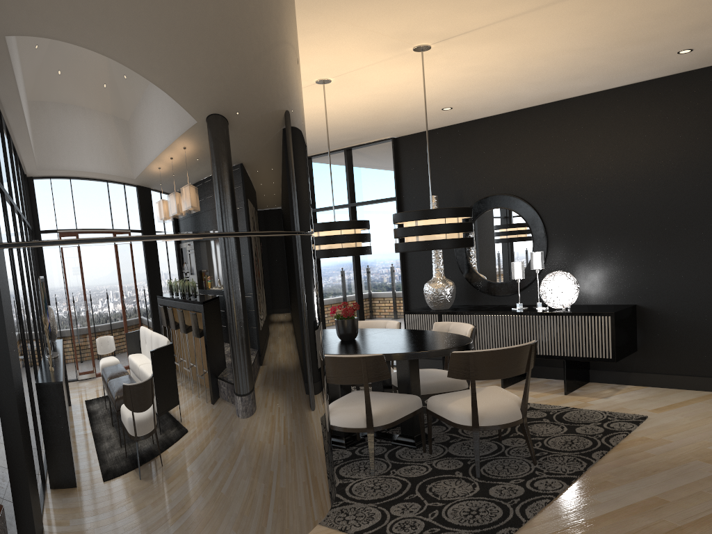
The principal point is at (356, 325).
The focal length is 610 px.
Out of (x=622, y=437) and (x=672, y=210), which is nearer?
(x=622, y=437)

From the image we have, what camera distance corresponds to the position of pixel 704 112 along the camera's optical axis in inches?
201

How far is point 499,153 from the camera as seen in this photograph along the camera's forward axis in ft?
20.8

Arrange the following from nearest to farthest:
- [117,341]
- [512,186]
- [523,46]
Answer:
1. [117,341]
2. [523,46]
3. [512,186]

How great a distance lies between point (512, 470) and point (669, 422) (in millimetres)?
1579

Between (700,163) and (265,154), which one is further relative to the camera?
(700,163)

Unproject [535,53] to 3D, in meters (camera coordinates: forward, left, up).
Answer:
(4.35, -1.27, 1.93)

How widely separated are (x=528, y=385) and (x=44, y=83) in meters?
3.45

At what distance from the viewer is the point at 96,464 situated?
918 mm

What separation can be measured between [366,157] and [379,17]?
4.04 meters

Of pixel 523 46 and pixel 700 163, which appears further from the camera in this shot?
pixel 700 163

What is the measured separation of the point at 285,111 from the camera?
1173 millimetres

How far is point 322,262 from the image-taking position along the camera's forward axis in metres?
8.19

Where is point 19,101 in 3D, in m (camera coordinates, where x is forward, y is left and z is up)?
(0.84, 0.46, 0.31)

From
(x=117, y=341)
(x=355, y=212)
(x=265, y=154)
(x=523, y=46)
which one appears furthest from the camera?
(x=355, y=212)

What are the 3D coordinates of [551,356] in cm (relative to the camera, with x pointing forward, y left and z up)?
(565, -180, -28)

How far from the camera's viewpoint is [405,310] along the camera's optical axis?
7.37 metres

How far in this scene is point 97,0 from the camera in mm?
879

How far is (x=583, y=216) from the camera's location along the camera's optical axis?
5.88 metres

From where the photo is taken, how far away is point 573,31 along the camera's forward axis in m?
3.94

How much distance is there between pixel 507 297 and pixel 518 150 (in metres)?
1.51

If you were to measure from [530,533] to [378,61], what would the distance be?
3.18 meters

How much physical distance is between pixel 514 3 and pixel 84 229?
3.26m
